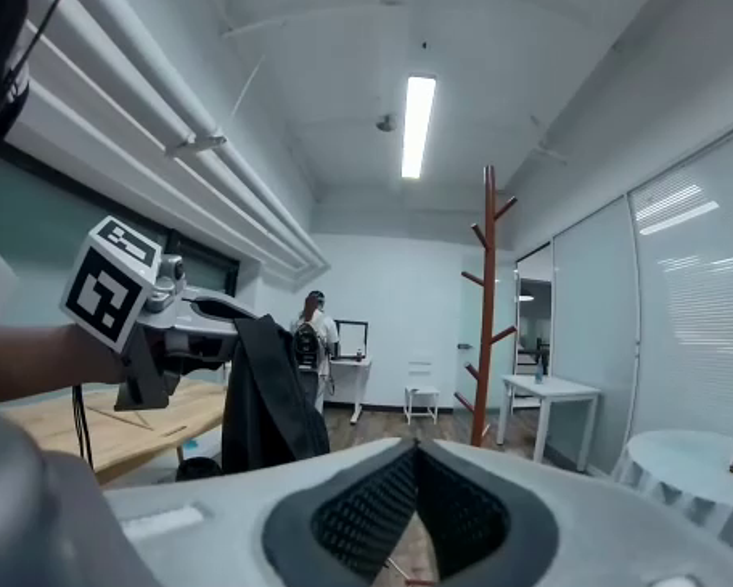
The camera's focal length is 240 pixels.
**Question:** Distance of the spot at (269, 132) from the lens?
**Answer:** About 2313 millimeters.

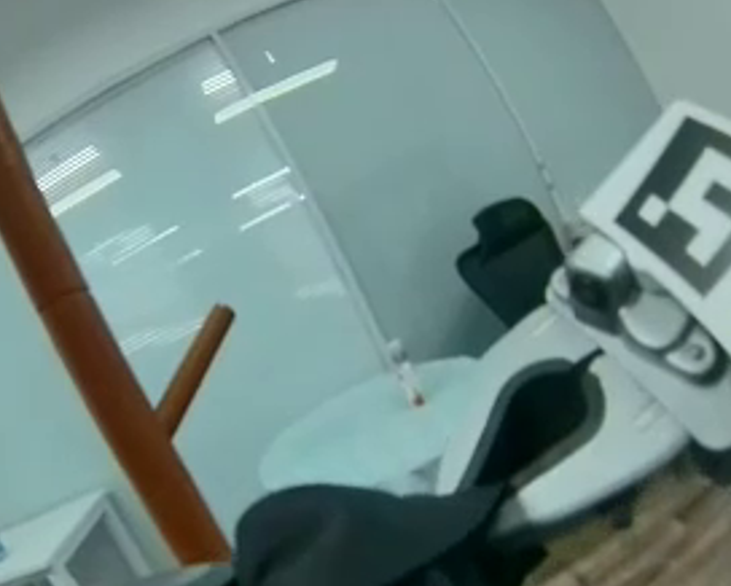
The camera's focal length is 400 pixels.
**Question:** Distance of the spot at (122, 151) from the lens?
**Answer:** About 1587 millimeters.

